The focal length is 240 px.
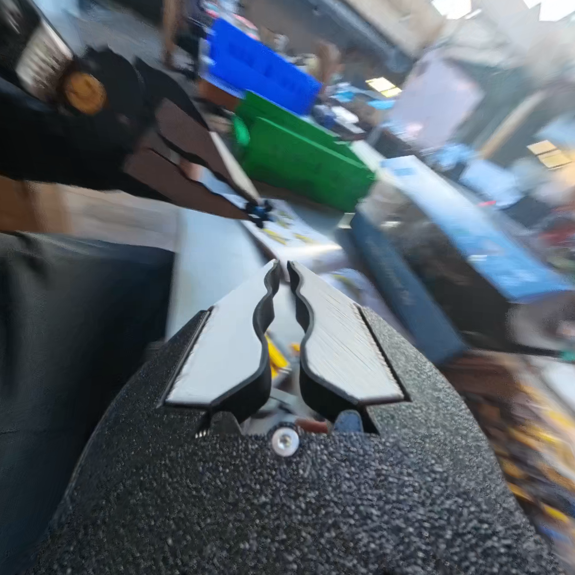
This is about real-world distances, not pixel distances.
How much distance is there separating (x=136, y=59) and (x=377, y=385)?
25.8 cm

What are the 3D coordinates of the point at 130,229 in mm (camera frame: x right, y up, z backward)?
(-750, 276, -1154)

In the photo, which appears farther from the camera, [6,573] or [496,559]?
[6,573]

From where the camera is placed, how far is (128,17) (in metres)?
4.81

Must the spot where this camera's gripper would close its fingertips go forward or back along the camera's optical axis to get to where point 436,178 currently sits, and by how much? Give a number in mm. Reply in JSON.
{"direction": "forward", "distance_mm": 211}

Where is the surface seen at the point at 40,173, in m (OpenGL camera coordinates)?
(-0.237, 0.110, -0.232)

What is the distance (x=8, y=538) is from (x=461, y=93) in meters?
3.84

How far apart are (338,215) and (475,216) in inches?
10.84

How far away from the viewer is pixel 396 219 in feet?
1.21

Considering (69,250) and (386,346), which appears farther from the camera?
(69,250)

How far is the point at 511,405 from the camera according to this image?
0.30 metres

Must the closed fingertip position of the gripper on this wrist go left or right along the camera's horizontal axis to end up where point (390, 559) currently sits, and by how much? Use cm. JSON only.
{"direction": "right", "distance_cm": 1.6}

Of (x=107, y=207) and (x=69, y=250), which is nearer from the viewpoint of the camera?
(x=69, y=250)

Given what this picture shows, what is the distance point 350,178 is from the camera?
19.62 inches

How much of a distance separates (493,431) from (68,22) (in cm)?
543.3

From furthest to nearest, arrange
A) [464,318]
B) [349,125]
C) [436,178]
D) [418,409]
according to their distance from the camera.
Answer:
[349,125] → [436,178] → [464,318] → [418,409]

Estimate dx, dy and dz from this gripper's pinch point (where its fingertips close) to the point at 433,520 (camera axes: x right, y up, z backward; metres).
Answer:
(0.025, -0.054, 0.111)

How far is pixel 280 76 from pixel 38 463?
32.92 inches

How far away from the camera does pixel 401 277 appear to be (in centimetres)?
35.4

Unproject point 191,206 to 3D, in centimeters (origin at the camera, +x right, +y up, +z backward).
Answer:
(-7.6, 6.4, -19.1)

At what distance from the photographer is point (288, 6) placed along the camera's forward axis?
15.795 ft

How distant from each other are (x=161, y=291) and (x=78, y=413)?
0.570 ft

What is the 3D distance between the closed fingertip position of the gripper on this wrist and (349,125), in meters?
0.83

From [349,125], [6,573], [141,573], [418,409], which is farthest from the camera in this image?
[349,125]

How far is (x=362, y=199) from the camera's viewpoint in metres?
0.54

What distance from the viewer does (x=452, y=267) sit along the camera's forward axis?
27.8 centimetres

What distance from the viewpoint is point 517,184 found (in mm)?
4948
